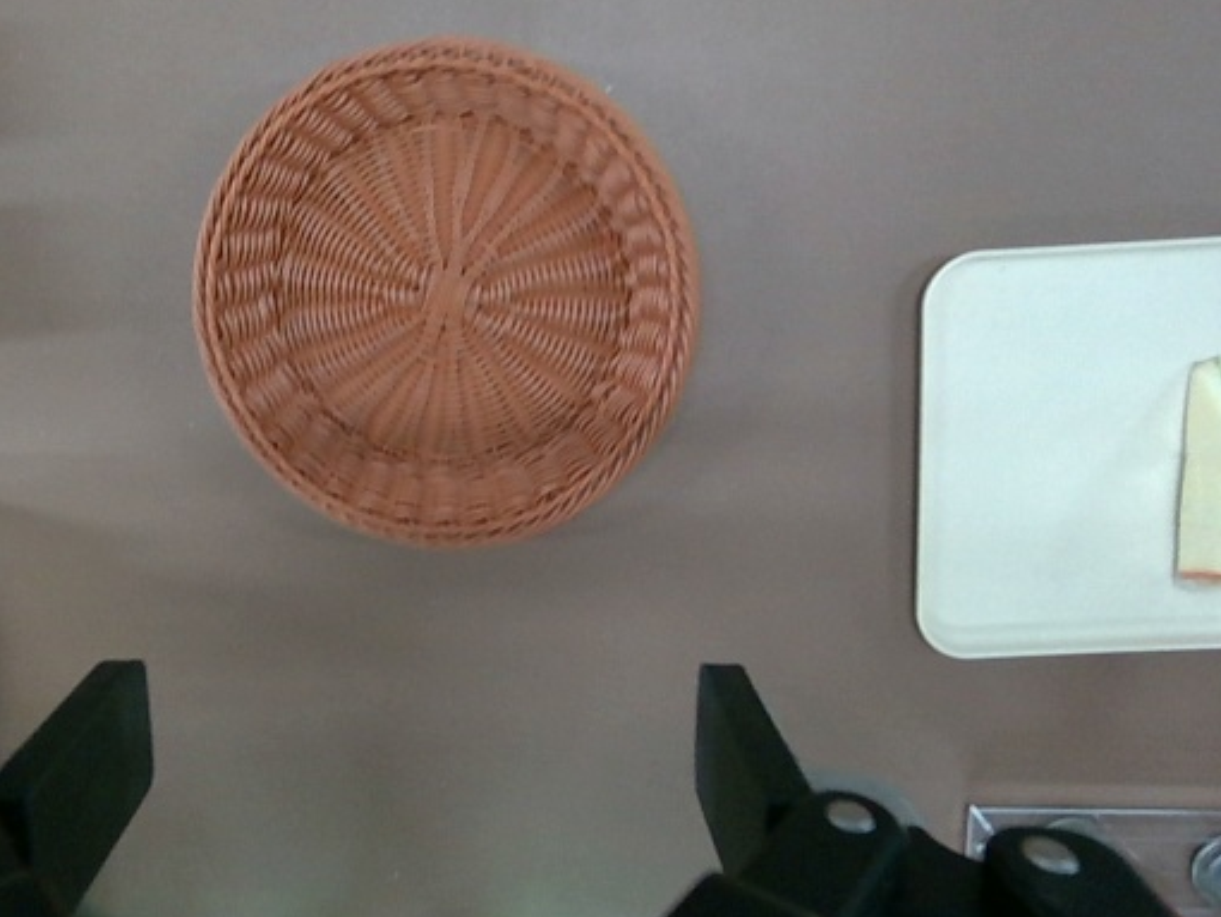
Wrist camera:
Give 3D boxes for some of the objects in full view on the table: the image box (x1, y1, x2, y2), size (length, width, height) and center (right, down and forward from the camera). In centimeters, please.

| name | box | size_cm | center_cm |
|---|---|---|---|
| round wicker basket | [194, 38, 697, 546] | [28.3, 28.2, 6.2] | [-9.8, -9.4, 54.8] |

